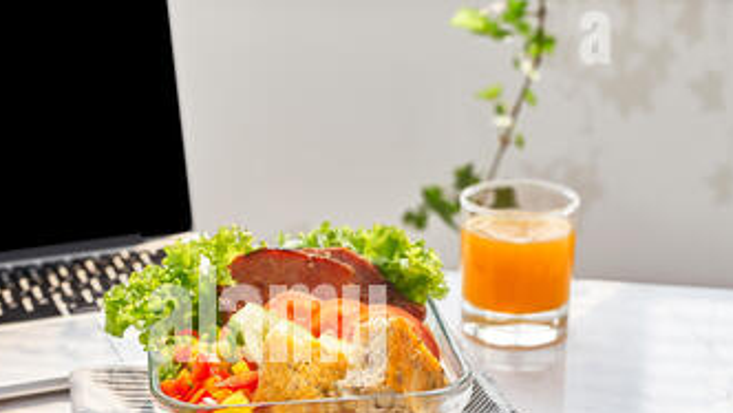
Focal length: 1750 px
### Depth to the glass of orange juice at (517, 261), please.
about 999 mm

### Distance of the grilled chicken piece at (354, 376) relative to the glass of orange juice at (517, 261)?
about 216 mm

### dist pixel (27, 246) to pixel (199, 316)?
about 297 mm

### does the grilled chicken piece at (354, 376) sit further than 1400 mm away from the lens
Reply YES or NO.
NO

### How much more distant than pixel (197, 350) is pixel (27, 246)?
about 299 mm

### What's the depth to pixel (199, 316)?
about 894 mm

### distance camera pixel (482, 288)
about 1022 mm

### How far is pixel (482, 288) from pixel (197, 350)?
about 231 mm

